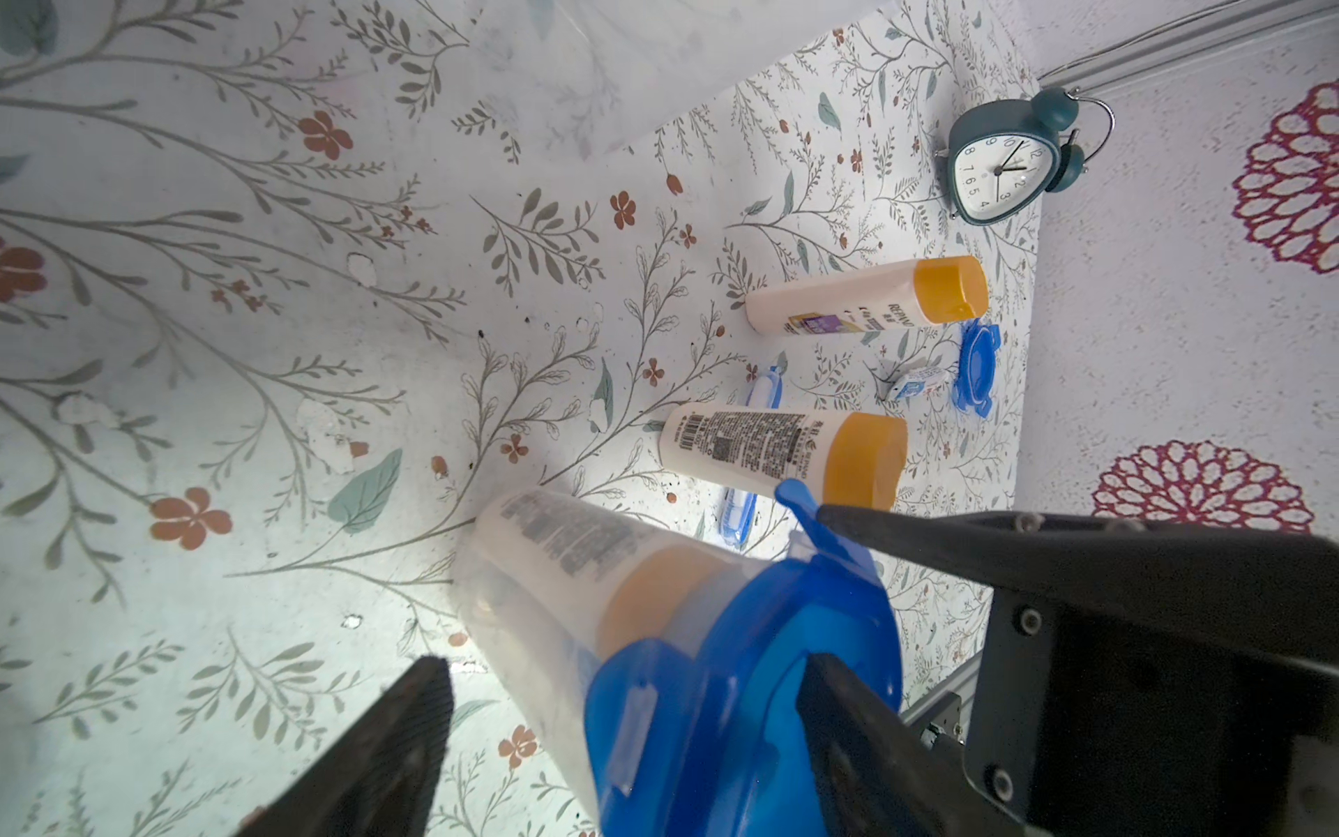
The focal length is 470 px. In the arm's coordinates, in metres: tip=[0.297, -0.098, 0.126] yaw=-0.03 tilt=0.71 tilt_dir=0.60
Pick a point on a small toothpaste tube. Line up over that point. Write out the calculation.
Small toothpaste tube: pixel (916, 381)
Spot straight below the gripper: (637, 679)
Gap right in the image ≈ 0.383 m
Gap up in the image ≈ 0.053 m
Image right, in the arm's axes = (cos(yaw), sin(yaw)) = (cos(-0.03), sin(-0.03)) = (1.000, -0.030)
Image up, in the arm's axes = (-sin(yaw), cos(yaw)) = (0.030, 1.000)
Move = gap right · image right + gap up · image up = 0.383 · (1.000, -0.030) + 0.053 · (0.030, 1.000) = (0.385, 0.042) m
New position = tip + move = (0.297, -0.098) + (0.385, 0.042) = (0.682, -0.056) m
Length of the move = √(0.385² + 0.042²) = 0.387 m
Lined up to begin with (within 0.02 m)? 0.387 ≥ 0.02, so no
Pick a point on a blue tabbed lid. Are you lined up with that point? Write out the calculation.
Blue tabbed lid: pixel (732, 695)
Spot straight below the gripper: (637, 679)
Gap right in the image ≈ 0.009 m
Gap up in the image ≈ 0.003 m
Image right, in the arm's axes = (cos(yaw), sin(yaw)) = (cos(-0.03), sin(-0.03)) = (1.000, -0.030)
Image up, in the arm's axes = (-sin(yaw), cos(yaw)) = (0.030, 1.000)
Move = gap right · image right + gap up · image up = 0.009 · (1.000, -0.030) + 0.003 · (0.030, 1.000) = (0.009, 0.003) m
New position = tip + move = (0.297, -0.098) + (0.009, 0.003) = (0.306, -0.095) m
Length of the move = √(0.009² + 0.003²) = 0.009 m
Lined up (within 0.02 m)? 0.009 < 0.02, so yes
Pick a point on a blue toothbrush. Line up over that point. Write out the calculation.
Blue toothbrush: pixel (735, 514)
Spot straight below the gripper: (637, 679)
Gap right in the image ≈ 0.159 m
Gap up in the image ≈ -0.021 m (measured in the arm's xy plane; from this camera angle, the point appears above the landing spot)
Image right, in the arm's axes = (cos(yaw), sin(yaw)) = (cos(-0.03), sin(-0.03)) = (1.000, -0.030)
Image up, in the arm's axes = (-sin(yaw), cos(yaw)) = (0.030, 1.000)
Move = gap right · image right + gap up · image up = 0.159 · (1.000, -0.030) + (-0.021) · (0.030, 1.000) = (0.158, -0.026) m
New position = tip + move = (0.297, -0.098) + (0.158, -0.026) = (0.455, -0.124) m
Length of the move = √(0.158² + (-0.026)²) = 0.160 m
Lined up to begin with (within 0.02 m)? 0.160 ≥ 0.02, so no
